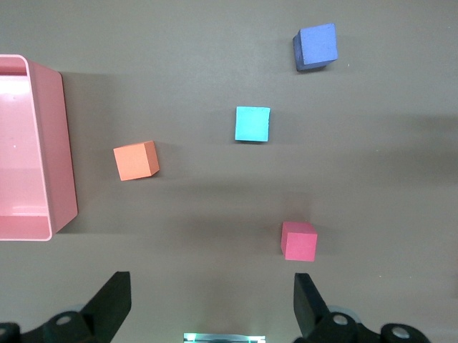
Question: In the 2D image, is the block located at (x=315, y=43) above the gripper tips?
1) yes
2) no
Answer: 1

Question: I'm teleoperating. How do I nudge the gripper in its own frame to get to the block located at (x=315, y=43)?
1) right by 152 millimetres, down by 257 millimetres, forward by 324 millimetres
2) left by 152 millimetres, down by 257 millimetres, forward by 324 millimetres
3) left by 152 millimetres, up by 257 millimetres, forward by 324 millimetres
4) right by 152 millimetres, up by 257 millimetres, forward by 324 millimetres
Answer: 4

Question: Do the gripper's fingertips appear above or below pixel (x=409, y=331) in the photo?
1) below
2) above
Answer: 2

